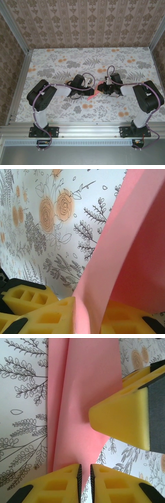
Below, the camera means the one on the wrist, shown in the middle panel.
Per the wrist feed, pointing the jaws at the paper at (143, 254) needs a move up.
The left/right displacement of the paper at (143, 254) relative to the tool tip is 3.0 centimeters to the right.
By my estimate, the paper at (143, 254) is 6.8 centimeters from the camera.
